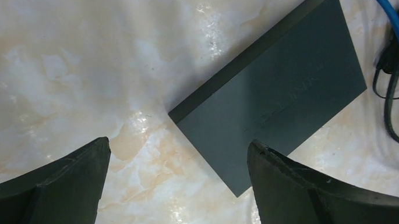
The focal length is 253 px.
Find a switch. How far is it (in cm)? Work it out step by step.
Location: (274, 96)
Endpoints: (202, 155), (349, 33)
Apparent size = sqrt((349 - 202)^2 + (155 - 33)^2) = 191 px
True size ≈ 15.7 cm
Depth = focal length * true size / apparent size = 253 * 15.7 / 191 = 20.8 cm
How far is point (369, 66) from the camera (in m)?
0.26
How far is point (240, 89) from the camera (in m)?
0.19
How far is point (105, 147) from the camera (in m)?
0.14
